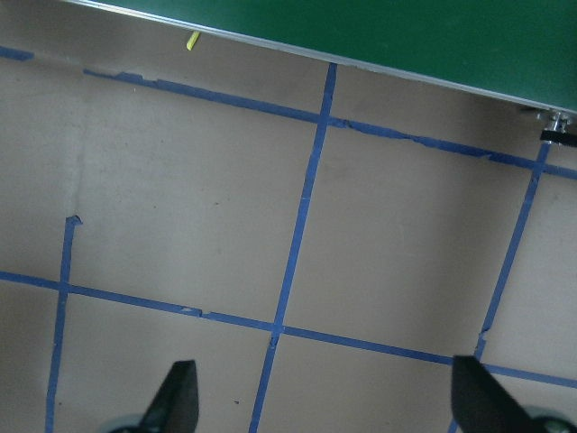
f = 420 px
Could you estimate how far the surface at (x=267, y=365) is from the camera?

Close to 19.1 inches.

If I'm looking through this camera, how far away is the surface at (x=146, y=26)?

16.8 inches.

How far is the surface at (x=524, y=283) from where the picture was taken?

About 18.2 inches.

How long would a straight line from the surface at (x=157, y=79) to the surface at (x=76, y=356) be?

It's about 13.1 inches.

